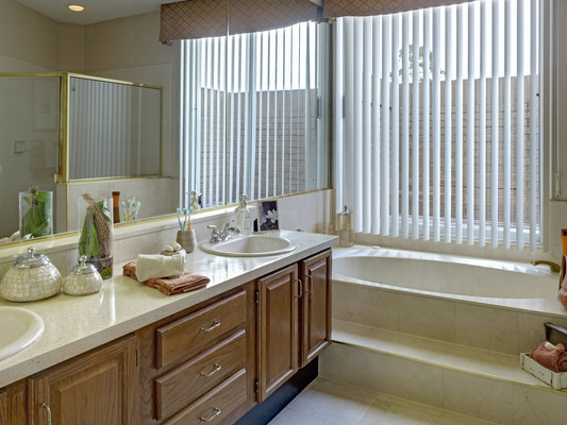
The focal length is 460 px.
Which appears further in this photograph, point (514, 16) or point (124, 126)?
point (514, 16)

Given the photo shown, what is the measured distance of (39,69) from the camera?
1.56 metres

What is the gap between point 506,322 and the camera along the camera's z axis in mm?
2493

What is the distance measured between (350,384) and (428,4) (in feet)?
8.38

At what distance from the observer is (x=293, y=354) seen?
2.20 m

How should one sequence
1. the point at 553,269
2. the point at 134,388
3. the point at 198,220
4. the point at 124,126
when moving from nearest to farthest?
the point at 134,388 < the point at 124,126 < the point at 198,220 < the point at 553,269

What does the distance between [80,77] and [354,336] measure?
1.99m

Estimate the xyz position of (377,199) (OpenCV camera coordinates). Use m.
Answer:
(0.75, -0.11, 3.72)

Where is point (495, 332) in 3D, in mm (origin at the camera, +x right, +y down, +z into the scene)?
(1139, 646, 2525)

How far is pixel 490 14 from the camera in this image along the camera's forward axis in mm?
3184

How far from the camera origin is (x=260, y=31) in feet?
9.75

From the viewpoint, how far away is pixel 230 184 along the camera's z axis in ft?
9.01

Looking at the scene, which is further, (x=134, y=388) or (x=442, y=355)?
(x=442, y=355)

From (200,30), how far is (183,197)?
0.86m

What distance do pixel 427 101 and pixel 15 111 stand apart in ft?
9.15

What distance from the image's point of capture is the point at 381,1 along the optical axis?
132 inches

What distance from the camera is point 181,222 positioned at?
2.13 metres

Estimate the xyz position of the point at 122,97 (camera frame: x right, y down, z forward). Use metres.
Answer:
(-0.67, -0.48, 1.91)

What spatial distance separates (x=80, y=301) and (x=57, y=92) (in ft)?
2.50

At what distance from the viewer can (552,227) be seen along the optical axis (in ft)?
10.1

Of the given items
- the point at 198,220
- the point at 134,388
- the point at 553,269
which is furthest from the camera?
the point at 553,269

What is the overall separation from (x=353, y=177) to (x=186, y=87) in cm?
187

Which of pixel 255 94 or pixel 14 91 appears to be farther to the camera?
pixel 255 94
